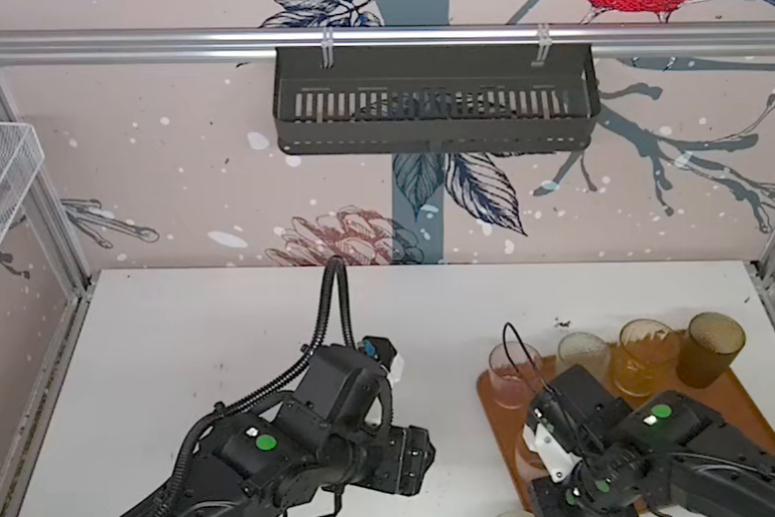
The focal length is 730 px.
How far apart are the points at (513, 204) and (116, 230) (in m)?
0.653
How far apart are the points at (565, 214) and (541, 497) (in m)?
0.609
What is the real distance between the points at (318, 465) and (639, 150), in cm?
78.0
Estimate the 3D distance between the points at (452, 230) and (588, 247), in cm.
24.2
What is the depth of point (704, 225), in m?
1.215
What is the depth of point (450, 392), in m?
1.058
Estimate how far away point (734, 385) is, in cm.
106.4
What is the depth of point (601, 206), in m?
1.184
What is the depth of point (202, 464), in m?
0.538
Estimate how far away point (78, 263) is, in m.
1.235
